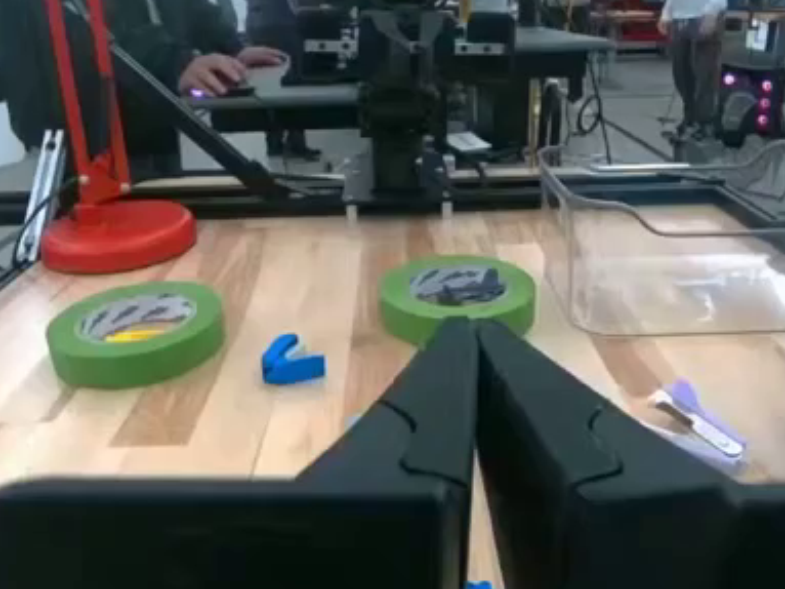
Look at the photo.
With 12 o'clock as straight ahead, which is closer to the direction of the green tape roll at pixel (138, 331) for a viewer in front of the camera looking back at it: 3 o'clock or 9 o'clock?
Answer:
3 o'clock
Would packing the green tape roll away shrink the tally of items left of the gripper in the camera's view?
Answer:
yes
